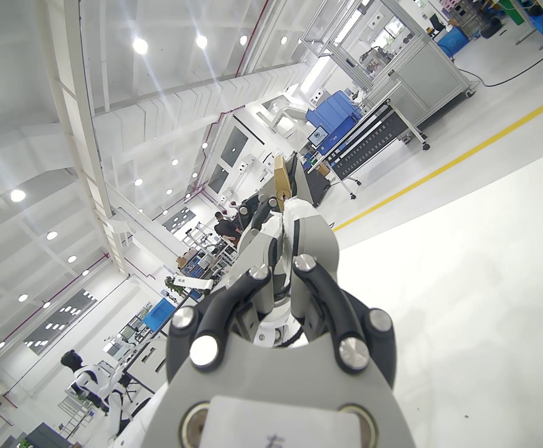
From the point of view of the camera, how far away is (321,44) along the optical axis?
3071 millimetres

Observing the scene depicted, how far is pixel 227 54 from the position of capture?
453.7 centimetres

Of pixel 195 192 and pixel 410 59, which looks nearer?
pixel 410 59

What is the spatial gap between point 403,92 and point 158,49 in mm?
3955

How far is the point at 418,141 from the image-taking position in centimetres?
267.5

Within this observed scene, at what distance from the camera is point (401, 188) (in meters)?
2.18

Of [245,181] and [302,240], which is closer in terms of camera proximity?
[302,240]

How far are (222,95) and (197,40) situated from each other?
4.430ft

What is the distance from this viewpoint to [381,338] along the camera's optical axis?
0.06 metres

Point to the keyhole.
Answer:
[281,195]

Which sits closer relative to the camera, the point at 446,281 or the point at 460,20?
the point at 446,281

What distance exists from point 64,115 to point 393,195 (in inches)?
178.33

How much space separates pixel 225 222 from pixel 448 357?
4592 mm

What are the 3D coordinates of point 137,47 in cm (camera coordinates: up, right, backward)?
(257.7, -219.8, -291.3)

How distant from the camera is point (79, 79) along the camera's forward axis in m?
2.24

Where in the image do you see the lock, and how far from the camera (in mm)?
(280, 176), 169 mm

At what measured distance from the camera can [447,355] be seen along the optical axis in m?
0.27

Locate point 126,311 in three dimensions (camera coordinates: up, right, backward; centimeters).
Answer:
(-259.6, -400.9, -505.0)

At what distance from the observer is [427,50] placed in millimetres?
2310
